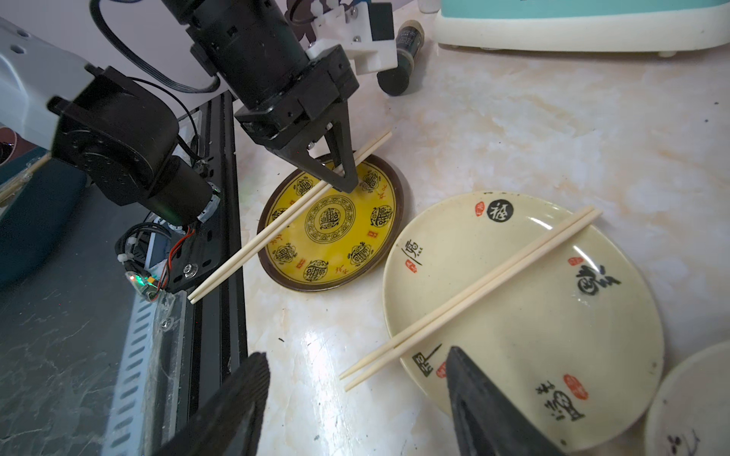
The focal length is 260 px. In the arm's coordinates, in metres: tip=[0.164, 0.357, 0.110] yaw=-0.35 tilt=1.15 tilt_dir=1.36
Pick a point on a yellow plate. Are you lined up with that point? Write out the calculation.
Yellow plate: at (338, 239)
Spot straight below the gripper: (399, 397)
Gap right in the picture ≈ -0.046 m
Gap up in the picture ≈ 0.117 m
Picture right, in the arm's axes = (cos(yaw), sin(yaw)) = (cos(-0.35), sin(-0.35)) = (0.939, -0.343)
Picture up, in the arm's axes = (-sin(yaw), cos(yaw)) = (0.343, 0.939)
Move = gap right × picture right + gap up × picture up = -0.046 × (0.939, -0.343) + 0.117 × (0.343, 0.939) = (-0.003, 0.126) m
Target = tip + move = (0.164, 0.357) + (-0.003, 0.126) = (0.161, 0.483) m
Distance to move = √((-0.003)² + 0.126²) = 0.126 m
Lined up (within 0.02 m)? 0.126 ≥ 0.02, so no
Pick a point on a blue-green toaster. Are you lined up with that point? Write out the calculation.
Blue-green toaster: at (591, 26)
Spot straight below the gripper: (399, 397)
Gap right in the picture ≈ 0.218 m
Gap up in the picture ≈ 0.269 m
Picture right, in the arm's axes = (cos(yaw), sin(yaw)) = (cos(-0.35), sin(-0.35)) = (0.939, -0.343)
Picture up, in the arm's axes = (-sin(yaw), cos(yaw)) = (0.343, 0.939)
Move = gap right × picture right + gap up × picture up = 0.218 × (0.939, -0.343) + 0.269 × (0.343, 0.939) = (0.297, 0.178) m
Target = tip + move = (0.164, 0.357) + (0.297, 0.178) = (0.461, 0.535) m
Distance to move = √(0.297² + 0.178²) = 0.346 m
Lined up (within 0.02 m)? 0.346 ≥ 0.02, so no
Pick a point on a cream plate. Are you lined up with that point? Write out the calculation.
Cream plate: at (561, 336)
Spot straight below the gripper: (399, 397)
Gap right in the picture ≈ 0.102 m
Gap up in the picture ≈ 0.027 m
Picture right, in the arm's axes = (cos(yaw), sin(yaw)) = (cos(-0.35), sin(-0.35)) = (0.939, -0.343)
Picture up, in the arm's axes = (-sin(yaw), cos(yaw)) = (0.343, 0.939)
Move = gap right × picture right + gap up × picture up = 0.102 × (0.939, -0.343) + 0.027 × (0.343, 0.939) = (0.105, -0.010) m
Target = tip + move = (0.164, 0.357) + (0.105, -0.010) = (0.269, 0.347) m
Distance to move = √(0.105² + (-0.010)²) = 0.105 m
Lined up (within 0.02 m)? 0.105 ≥ 0.02, so no
